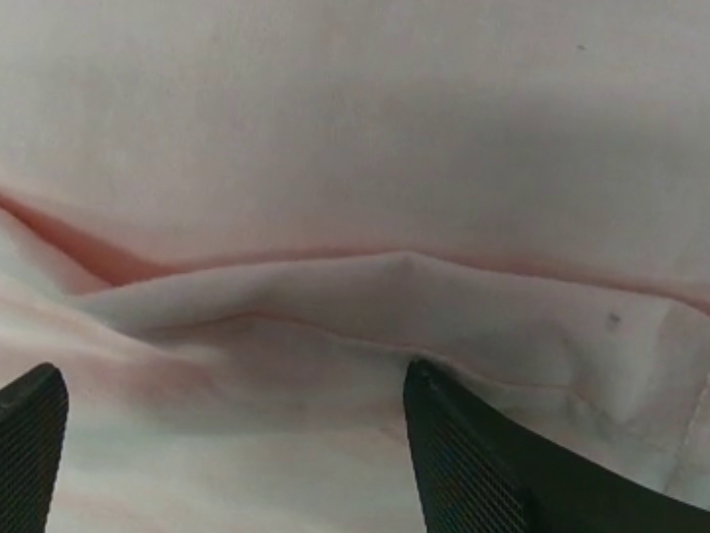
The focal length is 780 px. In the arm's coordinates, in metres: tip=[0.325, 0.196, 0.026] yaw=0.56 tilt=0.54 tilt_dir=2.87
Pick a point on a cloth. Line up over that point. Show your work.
Cloth: pixel (225, 111)
Spot straight below the gripper: (256, 345)
Error right in the image ≈ -0.006 m
Error up in the image ≈ 0.049 m
Image right, in the arm's axes = (cos(yaw), sin(yaw)) = (cos(0.56), sin(0.56)) = (0.847, 0.531)
Image up, in the arm's axes = (-sin(yaw), cos(yaw)) = (-0.531, 0.847)
Move = error right × image right + error up × image up = -0.006 × (0.847, 0.531) + 0.049 × (-0.531, 0.847) = (-0.031, 0.038) m
New position = tip + move = (0.325, 0.196) + (-0.031, 0.038) = (0.294, 0.234) m
Distance to move = √((-0.031)² + 0.038²) = 0.049 m
Lined up to begin with (within 0.02 m)? 0.049 ≥ 0.02, so no
